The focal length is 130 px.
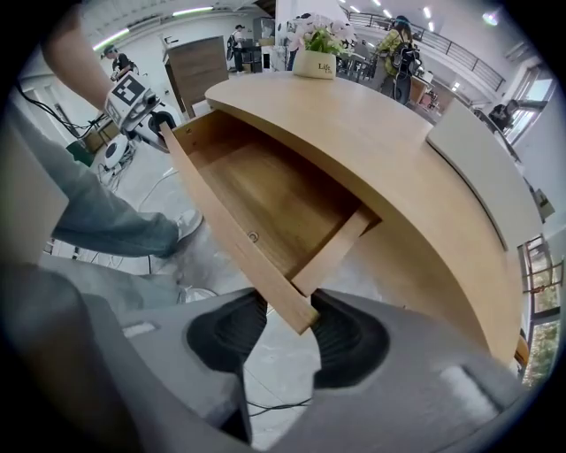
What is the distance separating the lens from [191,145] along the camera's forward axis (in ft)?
0.752

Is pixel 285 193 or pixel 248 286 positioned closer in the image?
pixel 285 193

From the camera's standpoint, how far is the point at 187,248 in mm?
495

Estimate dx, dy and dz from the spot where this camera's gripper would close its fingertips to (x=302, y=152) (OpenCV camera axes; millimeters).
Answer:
(21, -116, 3)

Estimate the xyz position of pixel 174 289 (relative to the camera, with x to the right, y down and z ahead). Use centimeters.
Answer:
(-35.3, 21.1, 32.8)

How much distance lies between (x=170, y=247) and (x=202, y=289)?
21.9 centimetres

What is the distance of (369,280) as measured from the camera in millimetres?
474

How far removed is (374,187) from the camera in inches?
3.15

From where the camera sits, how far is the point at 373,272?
48.5 cm

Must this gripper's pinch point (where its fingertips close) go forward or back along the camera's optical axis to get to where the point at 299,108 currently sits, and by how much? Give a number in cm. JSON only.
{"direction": "forward", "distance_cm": 2.9}

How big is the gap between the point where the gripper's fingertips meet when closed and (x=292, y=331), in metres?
0.435

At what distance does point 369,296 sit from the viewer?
44.6 centimetres

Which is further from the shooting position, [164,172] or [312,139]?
[164,172]

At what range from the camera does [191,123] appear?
0.643ft

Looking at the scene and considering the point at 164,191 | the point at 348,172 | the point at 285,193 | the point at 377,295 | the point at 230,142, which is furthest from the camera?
the point at 164,191

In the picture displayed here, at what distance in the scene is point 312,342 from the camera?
37.5 centimetres

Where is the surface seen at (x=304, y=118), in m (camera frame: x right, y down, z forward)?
(0.020, -0.113, 0.121)

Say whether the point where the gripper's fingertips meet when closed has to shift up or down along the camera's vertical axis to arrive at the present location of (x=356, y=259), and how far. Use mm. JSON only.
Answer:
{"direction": "down", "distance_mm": 98}

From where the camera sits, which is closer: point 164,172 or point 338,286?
point 338,286

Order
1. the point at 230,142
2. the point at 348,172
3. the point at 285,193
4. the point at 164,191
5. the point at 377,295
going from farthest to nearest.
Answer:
1. the point at 164,191
2. the point at 377,295
3. the point at 230,142
4. the point at 285,193
5. the point at 348,172

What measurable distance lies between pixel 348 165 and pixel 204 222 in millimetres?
618

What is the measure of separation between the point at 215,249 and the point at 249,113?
19.97 inches

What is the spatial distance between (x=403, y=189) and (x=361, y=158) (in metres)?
0.041

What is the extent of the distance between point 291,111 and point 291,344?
60.5 cm

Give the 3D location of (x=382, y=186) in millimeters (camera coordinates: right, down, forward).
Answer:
(68, -26, 81)

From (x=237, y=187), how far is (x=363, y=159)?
178mm

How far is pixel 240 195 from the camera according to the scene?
19.8 cm
